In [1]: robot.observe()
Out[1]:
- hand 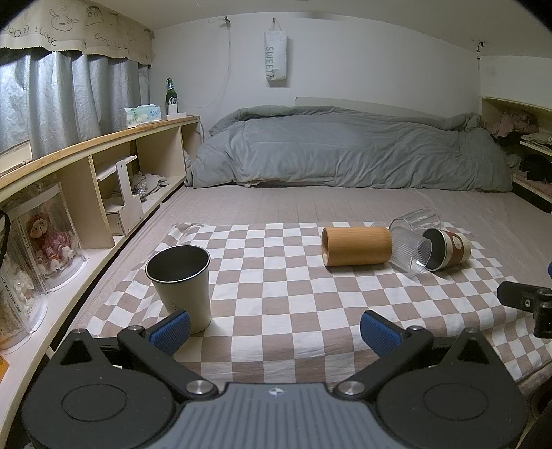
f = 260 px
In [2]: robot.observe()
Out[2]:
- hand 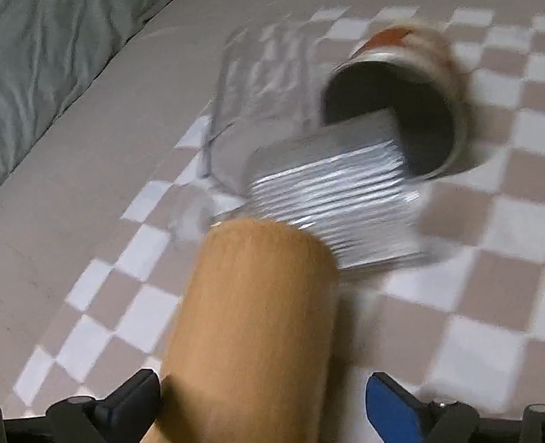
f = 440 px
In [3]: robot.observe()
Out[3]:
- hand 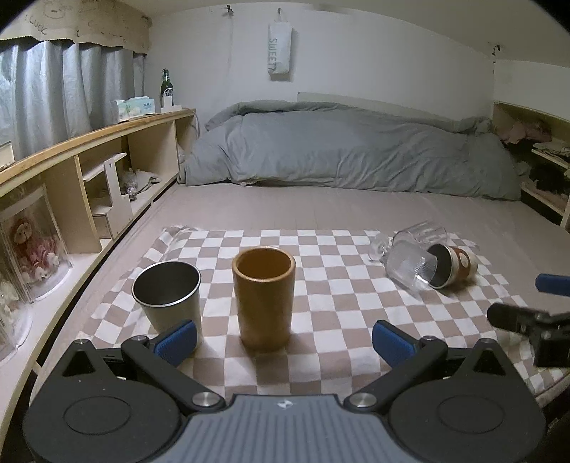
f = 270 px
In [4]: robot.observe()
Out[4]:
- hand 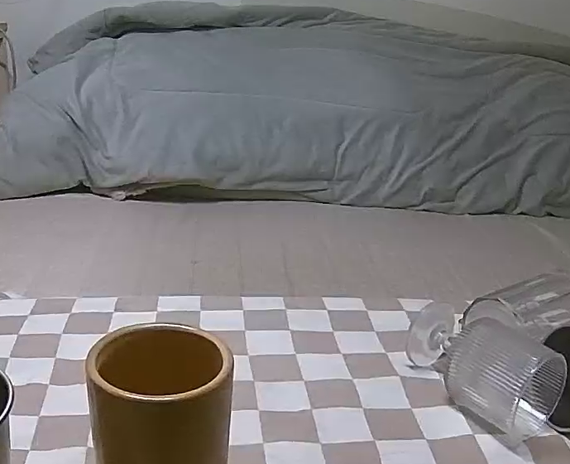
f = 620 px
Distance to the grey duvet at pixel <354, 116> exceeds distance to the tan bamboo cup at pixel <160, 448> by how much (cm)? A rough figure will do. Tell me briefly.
Approximately 94 centimeters.
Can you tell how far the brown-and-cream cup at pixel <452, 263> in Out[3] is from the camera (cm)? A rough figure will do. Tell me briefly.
Approximately 40 centimeters.
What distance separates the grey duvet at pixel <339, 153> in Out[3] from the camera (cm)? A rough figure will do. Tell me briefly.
I'd say 110 centimeters.
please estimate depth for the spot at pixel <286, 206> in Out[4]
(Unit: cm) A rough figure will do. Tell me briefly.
Approximately 116 centimeters.
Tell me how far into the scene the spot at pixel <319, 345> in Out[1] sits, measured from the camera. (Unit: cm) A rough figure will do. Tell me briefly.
Estimated at 32 centimeters.
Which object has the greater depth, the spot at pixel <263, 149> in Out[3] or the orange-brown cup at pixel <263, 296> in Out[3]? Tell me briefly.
The spot at pixel <263, 149> in Out[3] is the more distant one.
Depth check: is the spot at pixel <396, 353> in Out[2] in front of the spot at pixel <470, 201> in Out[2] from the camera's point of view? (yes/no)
Yes.
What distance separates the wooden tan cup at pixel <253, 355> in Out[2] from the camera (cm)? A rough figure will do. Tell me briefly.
14 centimeters or so.
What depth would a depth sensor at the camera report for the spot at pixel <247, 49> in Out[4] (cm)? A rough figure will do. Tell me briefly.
Somewhere near 128 centimeters.
